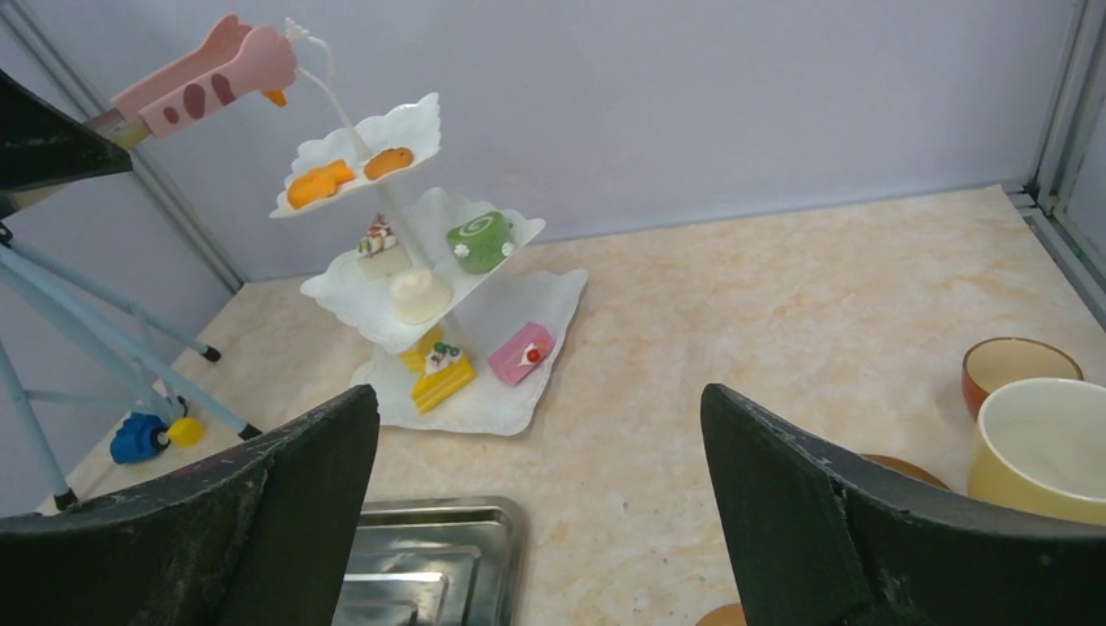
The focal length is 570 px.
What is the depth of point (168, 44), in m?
0.738
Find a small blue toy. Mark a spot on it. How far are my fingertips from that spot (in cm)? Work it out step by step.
Where the fingertips would meet: pixel (538, 395), depth ~ 14.9 cm
Small blue toy: pixel (140, 442), depth ~ 67.2 cm
Ahead = object depth - fingertip depth = 67.2 - 14.9 = 52.3 cm
Right of the fingertips ~ -49.5 cm
Down from the fingertips ~ 13.1 cm
Straight-line distance = sqrt(ahead**2 + right**2 + down**2) = sqrt(52.3**2 + (-49.5)**2 + 13.1**2) = 73.2 cm
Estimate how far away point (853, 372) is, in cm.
49.0
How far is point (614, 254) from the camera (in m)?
0.730
